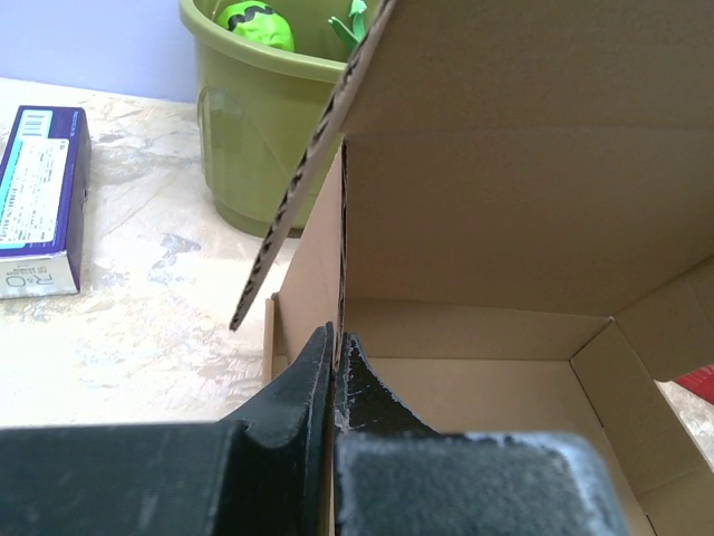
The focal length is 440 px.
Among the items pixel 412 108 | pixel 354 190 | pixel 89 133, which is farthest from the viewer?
pixel 89 133

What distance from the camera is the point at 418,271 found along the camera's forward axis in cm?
22.8

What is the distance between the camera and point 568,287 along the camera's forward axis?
0.268 meters

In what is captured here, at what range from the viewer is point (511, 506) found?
30 mm

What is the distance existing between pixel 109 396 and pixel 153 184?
0.700 ft

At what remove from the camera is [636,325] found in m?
0.299

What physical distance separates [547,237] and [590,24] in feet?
0.372

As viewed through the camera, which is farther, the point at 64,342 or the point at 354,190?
the point at 64,342

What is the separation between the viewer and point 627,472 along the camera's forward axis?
307 mm

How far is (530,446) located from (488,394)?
0.307 meters

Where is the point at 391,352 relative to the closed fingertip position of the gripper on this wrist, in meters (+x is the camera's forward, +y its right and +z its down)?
(0.158, 0.027, 0.032)

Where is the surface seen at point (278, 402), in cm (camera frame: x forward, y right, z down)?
(8.7, -1.7, 2.6)

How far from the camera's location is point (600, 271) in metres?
0.253

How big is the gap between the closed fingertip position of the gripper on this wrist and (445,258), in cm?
9.2

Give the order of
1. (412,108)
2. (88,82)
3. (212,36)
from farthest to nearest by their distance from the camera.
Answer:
1. (88,82)
2. (212,36)
3. (412,108)

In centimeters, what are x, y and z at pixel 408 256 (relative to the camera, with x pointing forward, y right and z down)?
(21.3, 2.2, -0.8)

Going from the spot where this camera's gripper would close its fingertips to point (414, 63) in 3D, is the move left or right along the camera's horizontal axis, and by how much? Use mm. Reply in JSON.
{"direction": "right", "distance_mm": 22}

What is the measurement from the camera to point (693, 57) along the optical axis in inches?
5.12

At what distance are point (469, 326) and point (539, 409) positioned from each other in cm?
9.5

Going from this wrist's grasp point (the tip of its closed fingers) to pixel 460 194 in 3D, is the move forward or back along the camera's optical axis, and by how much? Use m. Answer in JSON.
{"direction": "forward", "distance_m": 0.026}

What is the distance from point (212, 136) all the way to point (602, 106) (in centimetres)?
27.0

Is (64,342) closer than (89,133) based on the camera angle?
Yes

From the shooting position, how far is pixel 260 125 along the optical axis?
0.977 ft

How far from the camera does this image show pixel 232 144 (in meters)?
0.318

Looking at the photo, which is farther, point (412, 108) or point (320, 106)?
point (320, 106)

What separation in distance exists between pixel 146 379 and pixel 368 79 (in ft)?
0.781

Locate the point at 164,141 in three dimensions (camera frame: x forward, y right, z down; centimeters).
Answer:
(45.0, -20.8, -13.6)
